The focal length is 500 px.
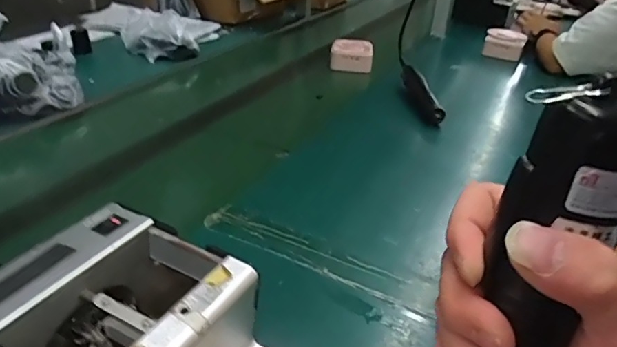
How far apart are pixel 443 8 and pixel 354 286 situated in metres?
1.202

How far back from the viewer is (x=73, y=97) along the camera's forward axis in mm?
855

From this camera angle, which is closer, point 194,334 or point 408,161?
point 194,334

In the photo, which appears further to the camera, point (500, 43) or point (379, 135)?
point (500, 43)

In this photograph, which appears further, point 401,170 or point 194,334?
point 401,170

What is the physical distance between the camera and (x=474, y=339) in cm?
19.7

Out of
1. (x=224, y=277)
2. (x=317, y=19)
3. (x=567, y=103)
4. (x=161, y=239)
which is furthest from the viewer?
(x=317, y=19)

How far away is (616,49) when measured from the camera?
1.136 meters

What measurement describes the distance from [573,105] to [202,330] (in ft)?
0.682

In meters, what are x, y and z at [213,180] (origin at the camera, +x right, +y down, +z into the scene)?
(-0.269, 0.019, 1.404)

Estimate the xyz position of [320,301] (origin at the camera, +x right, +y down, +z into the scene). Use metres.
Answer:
(0.012, 0.128, 0.493)

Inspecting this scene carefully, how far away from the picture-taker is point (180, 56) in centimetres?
114.8

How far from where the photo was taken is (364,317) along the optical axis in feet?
1.578

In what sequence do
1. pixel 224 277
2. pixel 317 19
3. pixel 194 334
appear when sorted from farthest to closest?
pixel 317 19 > pixel 224 277 > pixel 194 334

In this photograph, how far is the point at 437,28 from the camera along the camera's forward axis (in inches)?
58.70

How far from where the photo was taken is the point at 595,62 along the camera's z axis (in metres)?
1.185

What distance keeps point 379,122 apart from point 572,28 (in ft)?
1.721

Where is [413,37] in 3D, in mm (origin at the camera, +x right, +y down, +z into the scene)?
(317, -410, 1508)

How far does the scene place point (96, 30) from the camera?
128.0 cm

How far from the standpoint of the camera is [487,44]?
134.0 centimetres

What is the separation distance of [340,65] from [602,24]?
1.925 ft

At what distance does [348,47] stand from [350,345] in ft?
2.798

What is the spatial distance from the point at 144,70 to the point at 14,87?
0.359 m
